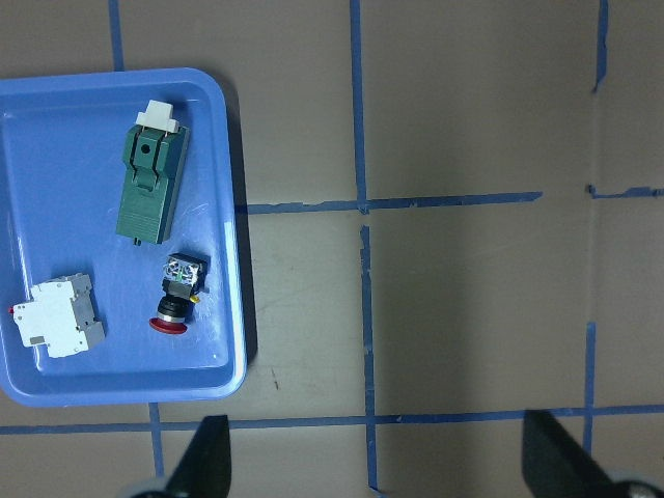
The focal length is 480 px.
<question>what is distance of the surface at (222,218) to the camera
Measure in inches.</question>
<answer>About 18.8 inches.</answer>
<question>So how far away from us is the surface at (551,379) in this picture? Measure in inches.</question>
<answer>About 20.7 inches.</answer>
<question>Is the surface at (139,180) nearer to the camera than the surface at (313,471), or the other way round?</question>
<answer>The surface at (139,180).</answer>
<question>What depth does the camera see the surface at (319,339) at? Measure in inches.</question>
<answer>About 20.5 inches.</answer>
<question>From this vantage point, how far off is the surface at (65,226)? Measure in inches.</question>
<answer>About 19.9 inches.</answer>
<question>Find the real distance, not the image one, between the surface at (313,471) and the surface at (551,379). Measure in inches.</question>
<answer>About 11.1 inches.</answer>
<question>What depth does the camera see the surface at (348,35) at? Measure in inches.</question>
<answer>About 18.8 inches.</answer>
<question>Estimate the true distance between the surface at (319,339) and the surface at (65,226). Measure in inches.</question>
<answer>About 11.5 inches.</answer>
